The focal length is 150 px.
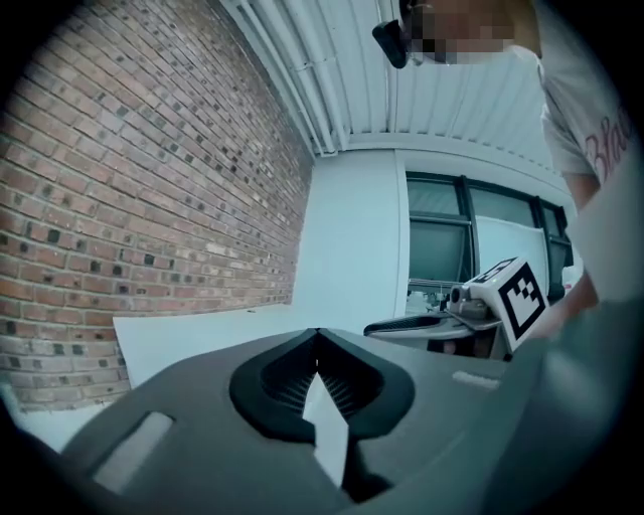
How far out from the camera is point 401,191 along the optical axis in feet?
4.801

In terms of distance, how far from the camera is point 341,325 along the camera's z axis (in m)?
1.377

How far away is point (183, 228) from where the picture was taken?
0.541 meters

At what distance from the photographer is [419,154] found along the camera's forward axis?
1.484 m

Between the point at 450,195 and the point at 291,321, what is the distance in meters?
2.509

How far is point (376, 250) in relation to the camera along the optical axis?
1426 millimetres

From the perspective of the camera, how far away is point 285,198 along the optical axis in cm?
131.9

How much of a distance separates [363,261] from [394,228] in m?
0.462

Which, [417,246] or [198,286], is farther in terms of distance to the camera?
[417,246]

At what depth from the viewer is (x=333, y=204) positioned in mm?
1664

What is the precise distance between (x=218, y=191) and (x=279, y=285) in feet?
3.032

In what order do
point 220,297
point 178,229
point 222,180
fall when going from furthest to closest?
1. point 220,297
2. point 222,180
3. point 178,229

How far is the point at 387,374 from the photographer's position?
4.7cm

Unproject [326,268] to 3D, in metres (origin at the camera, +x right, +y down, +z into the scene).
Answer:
(0.100, 0.135, 1.539)

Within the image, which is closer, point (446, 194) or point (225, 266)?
point (225, 266)

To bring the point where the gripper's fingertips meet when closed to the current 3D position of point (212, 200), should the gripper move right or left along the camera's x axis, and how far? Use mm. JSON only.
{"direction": "left", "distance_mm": 541}

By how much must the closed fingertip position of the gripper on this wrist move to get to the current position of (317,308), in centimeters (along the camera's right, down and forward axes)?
(-0.1, 49.1, 137.8)

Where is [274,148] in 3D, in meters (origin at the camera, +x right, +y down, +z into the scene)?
(-0.346, -0.871, 1.063)

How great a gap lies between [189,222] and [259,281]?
639mm

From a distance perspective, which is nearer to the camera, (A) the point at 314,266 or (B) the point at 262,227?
(B) the point at 262,227

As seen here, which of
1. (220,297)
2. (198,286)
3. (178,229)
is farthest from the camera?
(220,297)

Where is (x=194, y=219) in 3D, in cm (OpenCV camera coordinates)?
(-57.0, -16.4, 58.7)

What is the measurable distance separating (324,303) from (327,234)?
71.6 cm

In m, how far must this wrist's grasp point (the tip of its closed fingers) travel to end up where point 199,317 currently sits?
0.797

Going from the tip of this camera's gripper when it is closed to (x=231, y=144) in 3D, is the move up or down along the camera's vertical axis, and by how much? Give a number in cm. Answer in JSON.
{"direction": "up", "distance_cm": 69.6}

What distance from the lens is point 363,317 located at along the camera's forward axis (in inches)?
52.53

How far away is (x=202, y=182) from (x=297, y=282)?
1.251m
